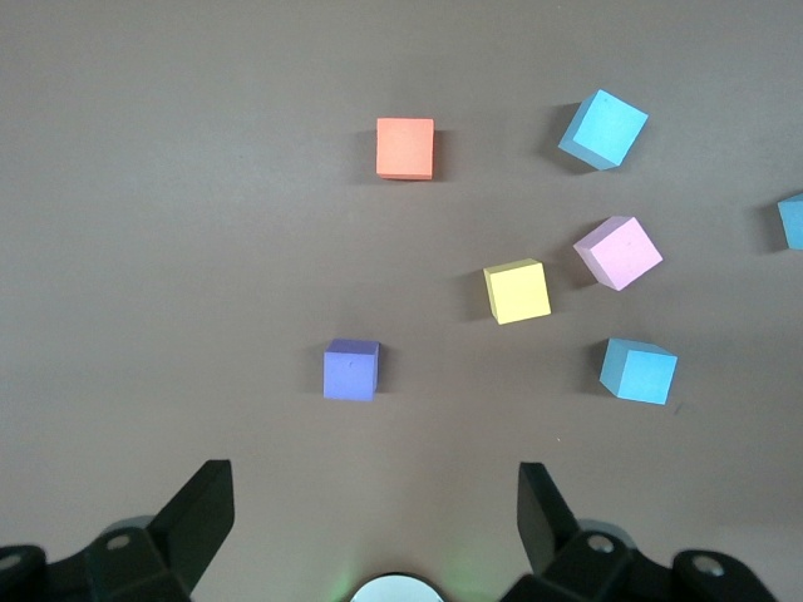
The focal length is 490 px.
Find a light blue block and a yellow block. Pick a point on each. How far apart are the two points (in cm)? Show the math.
Light blue block: pixel (636, 369), depth: about 57.1 cm
Yellow block: pixel (517, 285), depth: about 55.8 cm
Difference in the image plane: about 17.5 cm
Depth difference = 57.1 - 55.8 = 1.3 cm
Straight-line distance = sqrt(difference in the image plane^2 + depth difference^2) = sqrt(17.5^2 + 1.3^2) = 17.5 cm
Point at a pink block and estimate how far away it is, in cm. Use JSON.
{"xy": [617, 251], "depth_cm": 54.7}
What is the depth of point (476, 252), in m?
0.614
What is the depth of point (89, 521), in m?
0.704
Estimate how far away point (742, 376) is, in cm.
62.8
